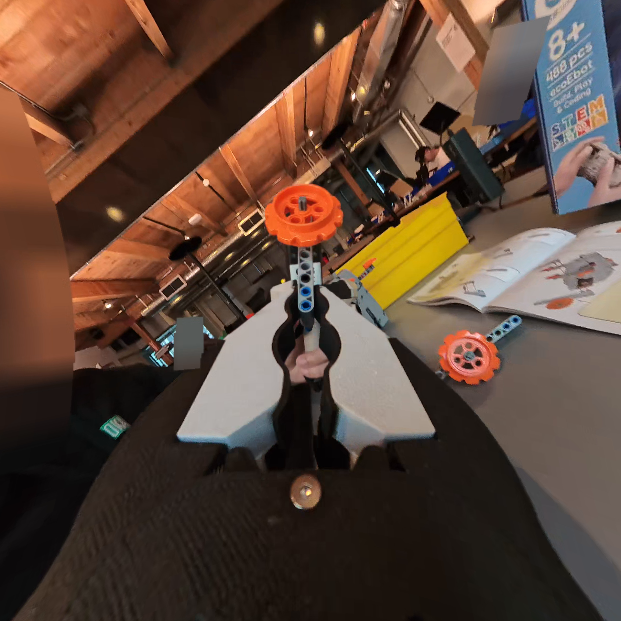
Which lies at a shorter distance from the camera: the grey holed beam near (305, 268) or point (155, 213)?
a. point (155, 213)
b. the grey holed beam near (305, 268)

b

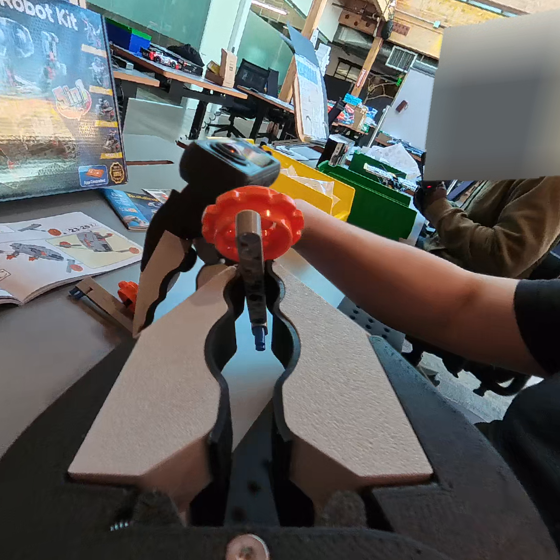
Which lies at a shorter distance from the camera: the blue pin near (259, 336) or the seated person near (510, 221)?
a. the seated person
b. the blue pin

b

